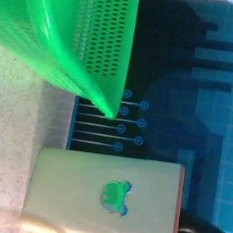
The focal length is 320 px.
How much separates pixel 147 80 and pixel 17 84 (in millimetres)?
359

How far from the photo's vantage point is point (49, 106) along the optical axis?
0.466 meters

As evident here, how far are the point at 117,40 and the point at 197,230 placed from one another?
12.04 inches

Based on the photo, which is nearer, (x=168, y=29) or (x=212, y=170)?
(x=212, y=170)

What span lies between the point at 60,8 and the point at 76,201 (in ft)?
0.841

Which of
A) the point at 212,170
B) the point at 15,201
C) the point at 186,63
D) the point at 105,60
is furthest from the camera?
the point at 186,63

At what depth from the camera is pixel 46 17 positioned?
0.149m

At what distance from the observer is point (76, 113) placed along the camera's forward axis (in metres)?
0.663

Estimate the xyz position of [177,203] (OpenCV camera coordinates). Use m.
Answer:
(0.079, 0.113, 0.401)

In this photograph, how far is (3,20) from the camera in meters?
0.187

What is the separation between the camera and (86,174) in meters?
0.428

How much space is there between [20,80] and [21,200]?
157mm

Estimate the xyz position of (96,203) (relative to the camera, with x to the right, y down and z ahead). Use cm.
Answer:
(-2.7, 11.5, 41.1)

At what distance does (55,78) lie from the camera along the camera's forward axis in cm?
34.5

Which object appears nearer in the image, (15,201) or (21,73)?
(21,73)

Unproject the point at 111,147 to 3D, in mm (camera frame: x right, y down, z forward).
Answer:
(-10, 64, 647)

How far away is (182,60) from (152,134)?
16.6cm

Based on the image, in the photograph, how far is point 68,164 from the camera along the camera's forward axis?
0.437 meters

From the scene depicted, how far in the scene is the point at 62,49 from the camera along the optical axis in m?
0.176

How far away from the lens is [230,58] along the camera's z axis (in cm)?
65.5

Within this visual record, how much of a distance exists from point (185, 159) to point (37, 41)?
509 millimetres

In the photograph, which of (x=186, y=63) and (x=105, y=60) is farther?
(x=186, y=63)

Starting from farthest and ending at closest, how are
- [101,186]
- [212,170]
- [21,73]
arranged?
[212,170] > [101,186] > [21,73]
